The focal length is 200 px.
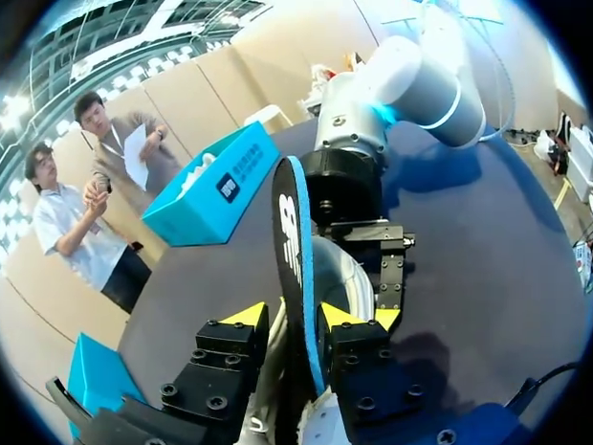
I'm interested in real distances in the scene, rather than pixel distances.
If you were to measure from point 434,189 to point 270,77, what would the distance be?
8.107ft

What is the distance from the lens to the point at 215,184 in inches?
15.92

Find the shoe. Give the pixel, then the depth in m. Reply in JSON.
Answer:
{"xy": [345, 280], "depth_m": 0.137}

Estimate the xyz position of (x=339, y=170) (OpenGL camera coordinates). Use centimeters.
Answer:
(3.0, 3.7, -13.9)

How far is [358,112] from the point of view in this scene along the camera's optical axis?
0.212 metres

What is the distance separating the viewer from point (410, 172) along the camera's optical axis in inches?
12.24

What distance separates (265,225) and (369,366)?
35.3 cm

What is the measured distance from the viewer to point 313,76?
136.9 centimetres

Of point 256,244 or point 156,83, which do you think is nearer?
point 256,244

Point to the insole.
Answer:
(293, 233)

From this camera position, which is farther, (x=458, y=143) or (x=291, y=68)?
(x=291, y=68)

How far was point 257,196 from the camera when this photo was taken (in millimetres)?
499

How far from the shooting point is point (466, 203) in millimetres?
215

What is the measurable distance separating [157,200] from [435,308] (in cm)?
70.3

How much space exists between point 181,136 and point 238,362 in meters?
2.235

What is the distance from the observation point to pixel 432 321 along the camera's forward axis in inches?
6.02

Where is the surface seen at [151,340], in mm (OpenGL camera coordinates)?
(-320, -258, -303)

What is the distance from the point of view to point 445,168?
0.905ft

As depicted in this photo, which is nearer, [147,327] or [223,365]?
[223,365]
